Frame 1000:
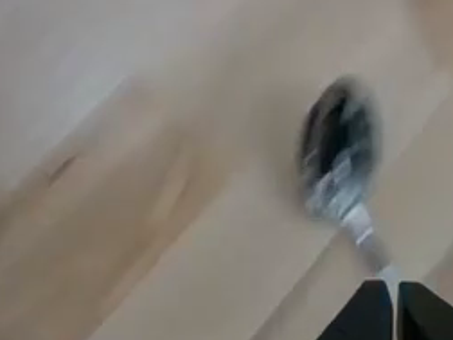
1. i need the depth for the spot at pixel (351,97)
About 0.181 meters.
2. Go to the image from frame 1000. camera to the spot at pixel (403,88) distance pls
About 0.211 meters.
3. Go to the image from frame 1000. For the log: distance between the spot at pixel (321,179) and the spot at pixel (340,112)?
About 0.022 meters.
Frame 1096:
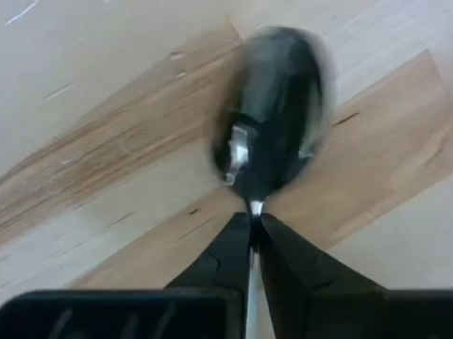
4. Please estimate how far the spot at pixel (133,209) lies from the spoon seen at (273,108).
About 0.056 meters.
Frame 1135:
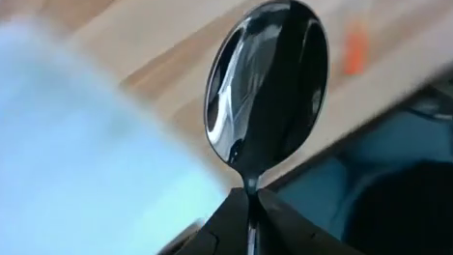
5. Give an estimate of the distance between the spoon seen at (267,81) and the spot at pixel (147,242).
About 0.285 meters.
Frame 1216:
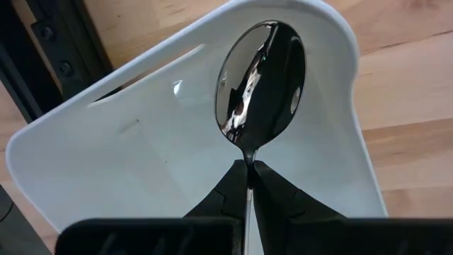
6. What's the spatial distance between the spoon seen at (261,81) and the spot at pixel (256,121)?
About 0.017 meters.
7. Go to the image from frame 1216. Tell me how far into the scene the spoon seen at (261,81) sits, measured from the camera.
About 0.094 meters.
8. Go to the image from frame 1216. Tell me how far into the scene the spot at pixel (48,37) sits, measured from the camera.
About 0.133 meters.
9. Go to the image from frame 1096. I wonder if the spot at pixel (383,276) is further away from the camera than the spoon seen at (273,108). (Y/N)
Y.
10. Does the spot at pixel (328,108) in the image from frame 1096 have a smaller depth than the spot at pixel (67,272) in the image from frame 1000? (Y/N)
Y.
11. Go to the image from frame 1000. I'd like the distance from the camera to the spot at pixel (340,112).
About 0.180 meters.
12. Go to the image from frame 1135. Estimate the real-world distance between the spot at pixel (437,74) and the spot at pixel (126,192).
About 0.363 meters.
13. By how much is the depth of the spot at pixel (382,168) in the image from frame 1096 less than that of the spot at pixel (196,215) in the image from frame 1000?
0.083 meters.
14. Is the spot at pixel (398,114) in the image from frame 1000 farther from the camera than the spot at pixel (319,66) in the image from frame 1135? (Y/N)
Y.
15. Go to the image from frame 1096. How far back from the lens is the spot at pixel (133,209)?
About 0.101 meters.
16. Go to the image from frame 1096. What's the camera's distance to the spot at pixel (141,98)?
About 0.092 meters.
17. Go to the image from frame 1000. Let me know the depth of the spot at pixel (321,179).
About 0.187 meters.
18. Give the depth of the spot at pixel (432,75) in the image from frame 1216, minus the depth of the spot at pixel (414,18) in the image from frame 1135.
-0.186 meters.
